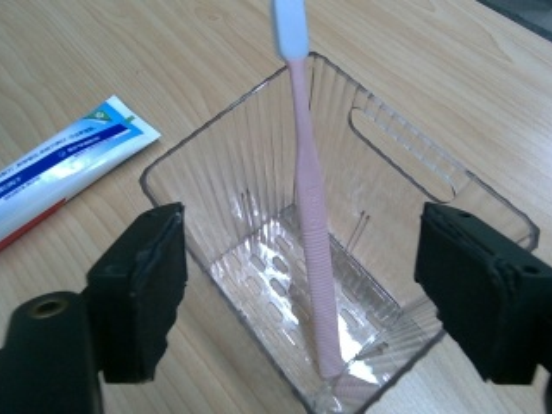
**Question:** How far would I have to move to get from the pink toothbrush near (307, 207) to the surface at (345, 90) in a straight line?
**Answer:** 5.1 centimetres

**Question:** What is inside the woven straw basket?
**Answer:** The basket is clear plastic, not straw; it holds a toothbrush.

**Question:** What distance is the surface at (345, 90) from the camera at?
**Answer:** 15.3 centimetres

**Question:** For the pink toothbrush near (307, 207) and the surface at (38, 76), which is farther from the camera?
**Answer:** The surface at (38, 76)

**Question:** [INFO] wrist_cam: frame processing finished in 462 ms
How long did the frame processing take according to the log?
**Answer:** The frame processing took 462 ms.

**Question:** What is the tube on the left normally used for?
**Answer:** Cleaning teeth

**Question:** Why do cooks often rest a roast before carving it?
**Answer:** So the meat keeps more of its juices.

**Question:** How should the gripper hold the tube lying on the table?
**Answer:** Gently, so it doesn't squeeze the contents out.

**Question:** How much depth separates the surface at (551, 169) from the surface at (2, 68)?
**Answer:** 6.0 centimetres

